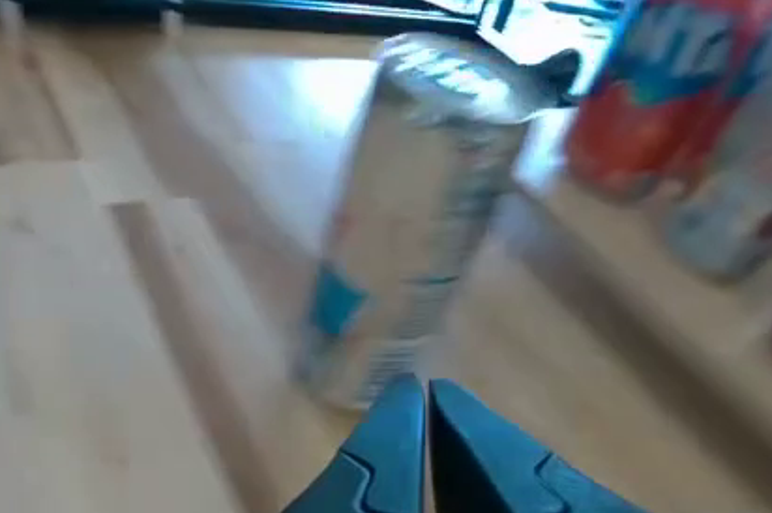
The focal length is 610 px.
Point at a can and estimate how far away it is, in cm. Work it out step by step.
Position in the image: (696, 15)
Endpoints: (615, 35), (714, 99)
Size in pixels = sqrt((714 - 615)^2 + (99 - 35)^2) = 118 px
True size: about 6.0 cm
Distance from the camera = focal length * true size / size in pixels = 610 * 6.0 / 118 = 31.0 cm
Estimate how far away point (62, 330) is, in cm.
24.0
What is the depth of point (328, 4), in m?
0.560
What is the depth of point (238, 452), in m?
0.223
